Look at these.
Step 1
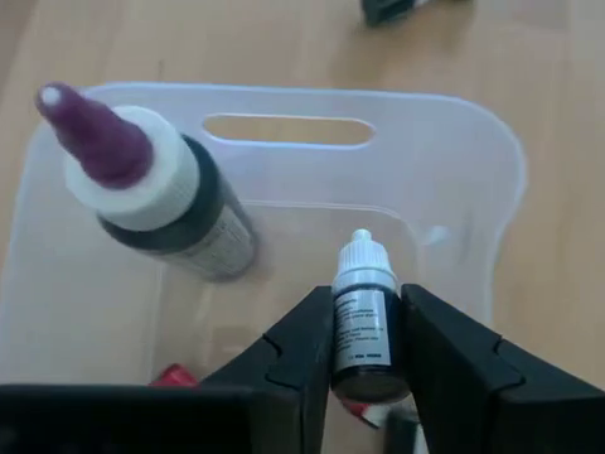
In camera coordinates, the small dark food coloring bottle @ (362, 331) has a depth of 3.7 inches.
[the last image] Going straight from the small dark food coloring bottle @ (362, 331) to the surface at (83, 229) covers 5.9 inches.
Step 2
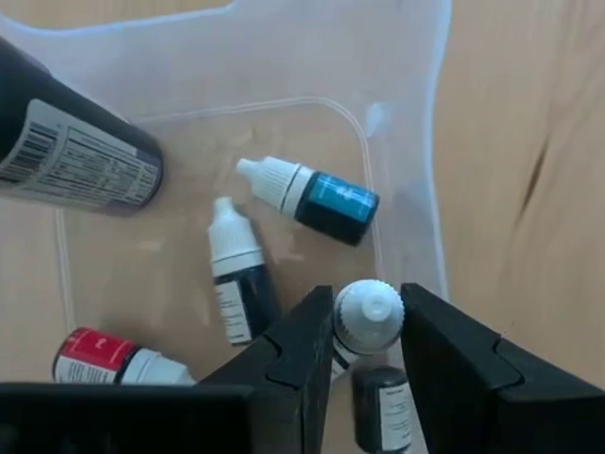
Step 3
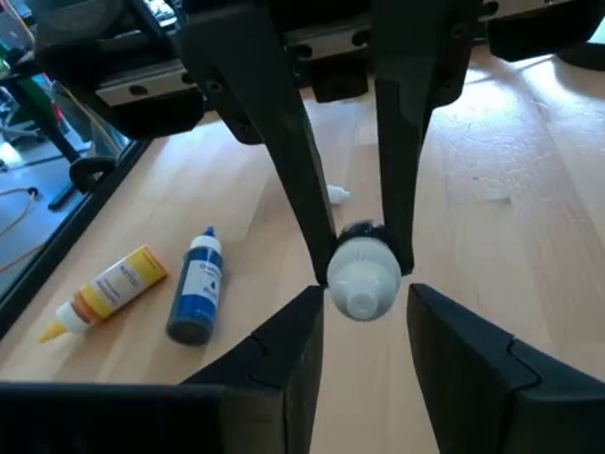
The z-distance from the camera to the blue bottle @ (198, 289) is 12.6 inches.
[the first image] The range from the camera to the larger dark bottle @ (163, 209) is 3.9 inches.
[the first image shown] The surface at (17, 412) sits 1.4 inches from the camera.
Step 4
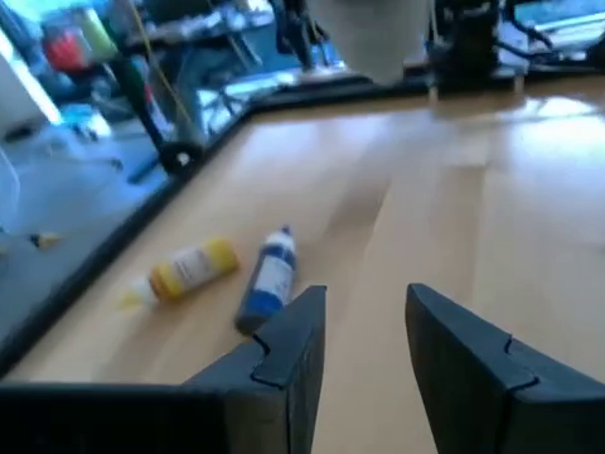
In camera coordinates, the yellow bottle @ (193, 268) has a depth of 14.9 inches.
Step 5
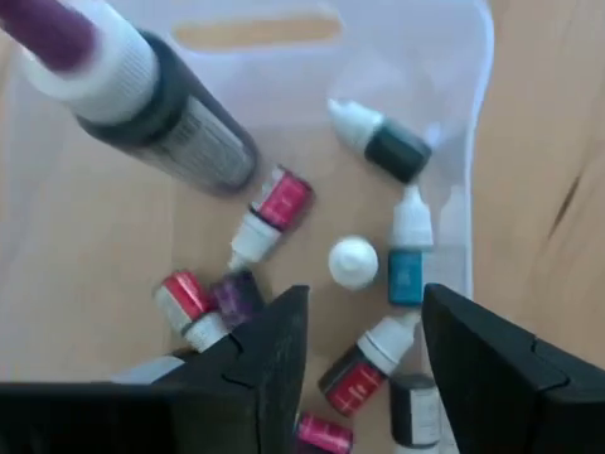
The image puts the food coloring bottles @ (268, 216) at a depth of 6.9 inches.
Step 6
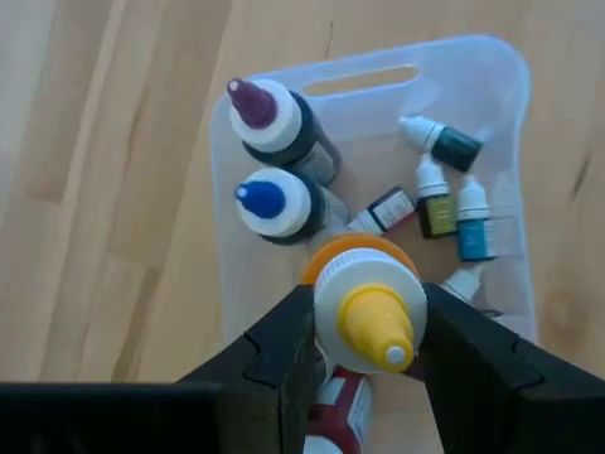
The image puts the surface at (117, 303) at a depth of 11.5 inches.
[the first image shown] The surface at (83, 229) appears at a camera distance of 7.4 inches.
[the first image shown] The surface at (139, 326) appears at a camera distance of 7.1 inches.
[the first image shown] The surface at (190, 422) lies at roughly 1.4 inches from the camera.
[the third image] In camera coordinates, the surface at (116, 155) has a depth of 23.8 inches.
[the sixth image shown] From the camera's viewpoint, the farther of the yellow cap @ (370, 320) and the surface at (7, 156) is the surface at (7, 156).
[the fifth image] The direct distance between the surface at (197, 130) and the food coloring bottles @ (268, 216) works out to 2.1 inches.
